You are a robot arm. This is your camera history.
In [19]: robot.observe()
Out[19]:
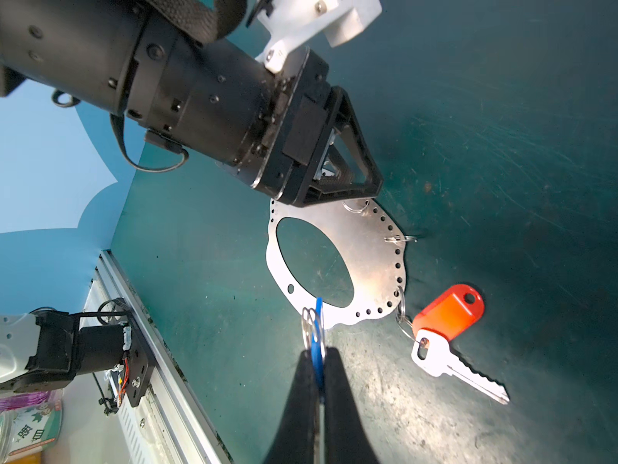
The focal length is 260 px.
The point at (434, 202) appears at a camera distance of 18.6 cm.
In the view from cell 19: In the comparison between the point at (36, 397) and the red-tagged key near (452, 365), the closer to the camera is the red-tagged key near (452, 365).
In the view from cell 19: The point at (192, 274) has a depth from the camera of 37.8 cm.
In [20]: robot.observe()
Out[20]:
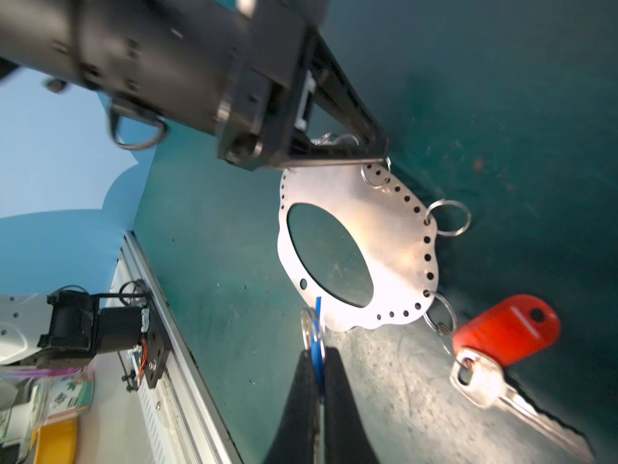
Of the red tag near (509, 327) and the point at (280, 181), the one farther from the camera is the point at (280, 181).
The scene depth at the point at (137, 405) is 43.9 cm.
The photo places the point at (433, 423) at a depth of 14.9 cm.
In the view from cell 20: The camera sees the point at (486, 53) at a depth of 14.7 cm.
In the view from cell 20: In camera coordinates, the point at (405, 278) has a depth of 16.7 cm.
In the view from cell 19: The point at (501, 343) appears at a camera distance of 15.2 cm.
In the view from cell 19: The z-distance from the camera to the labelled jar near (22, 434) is 55.9 cm.
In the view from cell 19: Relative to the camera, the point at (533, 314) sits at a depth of 14.4 cm.
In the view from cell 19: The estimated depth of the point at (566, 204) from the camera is 14.1 cm.
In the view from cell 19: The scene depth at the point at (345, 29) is 12.0 cm.
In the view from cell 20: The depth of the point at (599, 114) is 11.3 cm.
